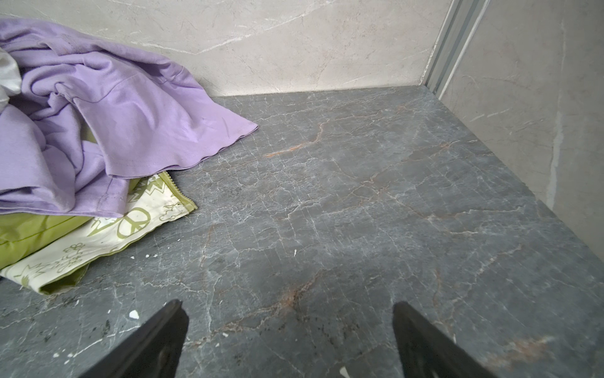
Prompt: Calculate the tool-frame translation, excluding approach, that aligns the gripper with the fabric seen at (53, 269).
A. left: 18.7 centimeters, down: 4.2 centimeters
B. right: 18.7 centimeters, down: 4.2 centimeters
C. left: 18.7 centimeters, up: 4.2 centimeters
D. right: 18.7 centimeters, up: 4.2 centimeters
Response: A

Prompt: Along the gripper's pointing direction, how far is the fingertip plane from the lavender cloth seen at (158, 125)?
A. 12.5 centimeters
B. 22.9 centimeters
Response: B

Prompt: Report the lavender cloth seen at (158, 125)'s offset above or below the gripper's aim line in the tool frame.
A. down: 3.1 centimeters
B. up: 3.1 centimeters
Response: B

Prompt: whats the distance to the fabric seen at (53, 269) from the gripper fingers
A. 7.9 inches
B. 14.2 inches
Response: A

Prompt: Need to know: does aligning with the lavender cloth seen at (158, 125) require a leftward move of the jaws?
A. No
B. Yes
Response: B

